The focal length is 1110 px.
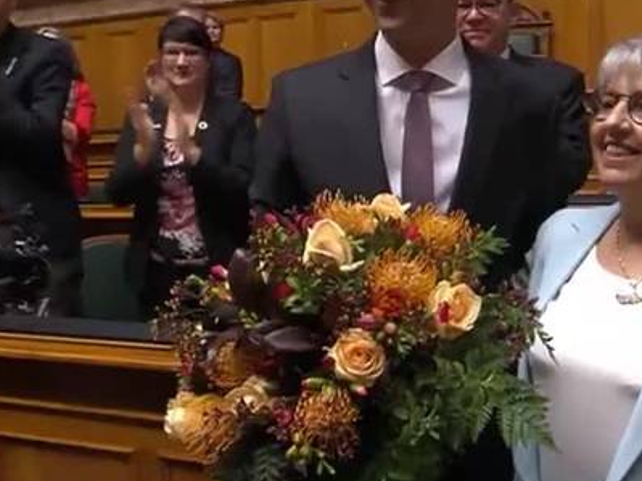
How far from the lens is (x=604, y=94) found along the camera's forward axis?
1.34 meters

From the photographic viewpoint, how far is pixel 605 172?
134 cm

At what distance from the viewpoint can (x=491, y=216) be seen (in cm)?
153

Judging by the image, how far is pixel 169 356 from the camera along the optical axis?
2215 mm

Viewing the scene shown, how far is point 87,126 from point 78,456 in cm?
172

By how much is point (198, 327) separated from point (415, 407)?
0.97 ft

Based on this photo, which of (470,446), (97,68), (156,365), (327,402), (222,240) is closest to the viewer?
(327,402)

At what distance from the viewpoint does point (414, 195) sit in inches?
59.7

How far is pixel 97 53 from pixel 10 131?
6.63 metres

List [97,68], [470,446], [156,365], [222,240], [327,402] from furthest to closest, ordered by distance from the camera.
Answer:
[97,68] → [222,240] → [156,365] → [470,446] → [327,402]

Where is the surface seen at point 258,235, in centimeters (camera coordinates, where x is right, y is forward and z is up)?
(-7, 125, 1)

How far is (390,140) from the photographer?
1547mm

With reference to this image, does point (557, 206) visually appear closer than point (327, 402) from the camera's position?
No

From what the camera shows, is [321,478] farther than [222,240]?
No

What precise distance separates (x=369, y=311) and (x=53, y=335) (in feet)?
4.64

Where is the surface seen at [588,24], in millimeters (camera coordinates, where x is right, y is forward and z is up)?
(1707, 7041, 1376)

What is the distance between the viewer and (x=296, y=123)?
1.56m

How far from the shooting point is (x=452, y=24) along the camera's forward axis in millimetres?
1535

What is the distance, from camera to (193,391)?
51.3 inches

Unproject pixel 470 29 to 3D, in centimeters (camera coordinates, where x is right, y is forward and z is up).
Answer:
(33, 247, 47)

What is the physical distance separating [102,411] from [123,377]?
0.35 ft

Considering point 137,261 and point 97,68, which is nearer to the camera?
point 137,261

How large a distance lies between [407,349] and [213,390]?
0.26m
